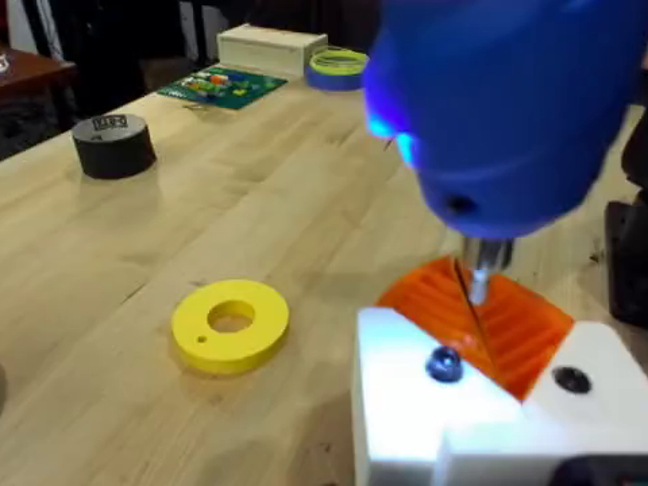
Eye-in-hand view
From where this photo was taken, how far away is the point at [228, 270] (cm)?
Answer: 45.7
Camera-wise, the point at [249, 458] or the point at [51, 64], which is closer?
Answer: point at [249, 458]
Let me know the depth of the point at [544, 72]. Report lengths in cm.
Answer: 7.1
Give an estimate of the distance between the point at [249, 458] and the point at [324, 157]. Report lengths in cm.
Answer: 43.2
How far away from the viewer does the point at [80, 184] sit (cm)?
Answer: 59.0
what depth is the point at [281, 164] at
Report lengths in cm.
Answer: 63.9
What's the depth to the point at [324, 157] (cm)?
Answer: 65.5
